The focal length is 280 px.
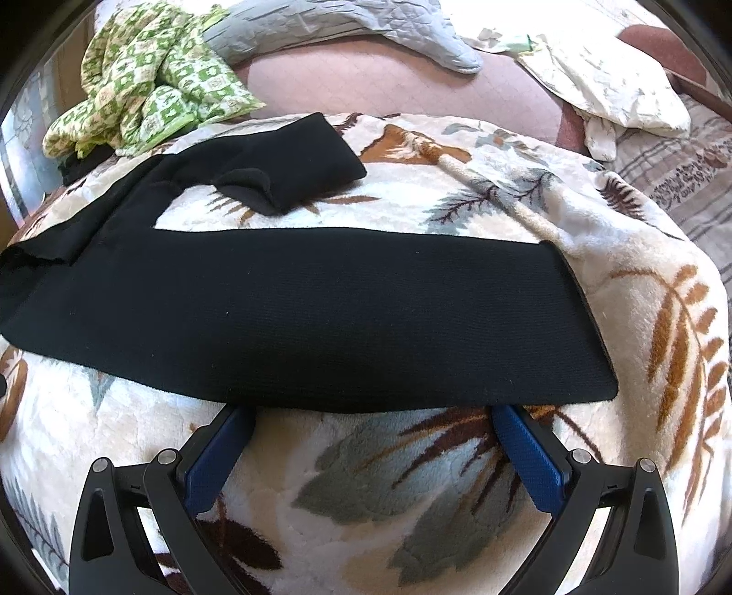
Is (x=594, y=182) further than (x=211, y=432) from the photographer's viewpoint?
Yes

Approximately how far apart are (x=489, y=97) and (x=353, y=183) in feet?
1.245

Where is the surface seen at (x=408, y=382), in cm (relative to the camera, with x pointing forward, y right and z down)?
(9.8, 1.3, 2.4)

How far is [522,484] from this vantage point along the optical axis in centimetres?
8.5

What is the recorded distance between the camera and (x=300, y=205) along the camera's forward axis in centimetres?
19.2

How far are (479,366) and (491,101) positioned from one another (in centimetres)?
50.3

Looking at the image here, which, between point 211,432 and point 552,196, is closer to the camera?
point 211,432

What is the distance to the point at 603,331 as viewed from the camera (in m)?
0.121

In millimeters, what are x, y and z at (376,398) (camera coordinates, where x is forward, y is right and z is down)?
(97, 1, 30)

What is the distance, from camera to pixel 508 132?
36.0 cm

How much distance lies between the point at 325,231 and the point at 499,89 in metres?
0.478

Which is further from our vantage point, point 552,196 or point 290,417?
point 552,196

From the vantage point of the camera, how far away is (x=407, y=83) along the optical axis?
368mm

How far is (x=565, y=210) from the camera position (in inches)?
6.58

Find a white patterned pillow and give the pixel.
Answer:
[608,77]

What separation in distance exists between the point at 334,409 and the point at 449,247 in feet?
0.311

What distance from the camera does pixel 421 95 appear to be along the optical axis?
0.380m

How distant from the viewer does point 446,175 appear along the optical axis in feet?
0.775
